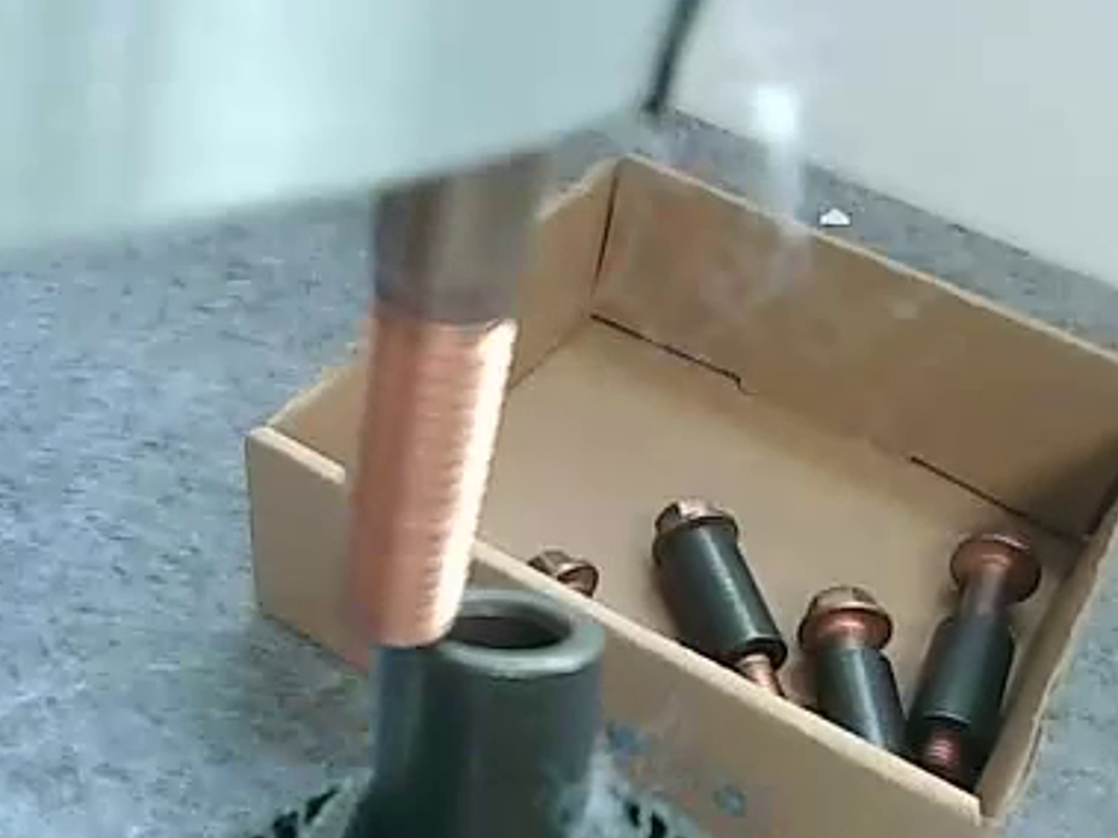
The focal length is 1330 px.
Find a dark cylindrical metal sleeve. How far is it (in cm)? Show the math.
Location: (494, 709)
Edge pixels: (370, 810), (579, 823)
Size in the image = √((579 - 370)² + (823 - 810)²) = 209 px
True size ≈ 1.8 cm
Distance from the camera = focal length · true size / size in the image = 1330 · 1.8 / 209 = 11.5 cm
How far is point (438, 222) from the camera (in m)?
0.085
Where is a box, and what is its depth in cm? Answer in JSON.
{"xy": [724, 355], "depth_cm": 36.9}
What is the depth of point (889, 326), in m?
0.338
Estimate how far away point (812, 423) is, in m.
0.364
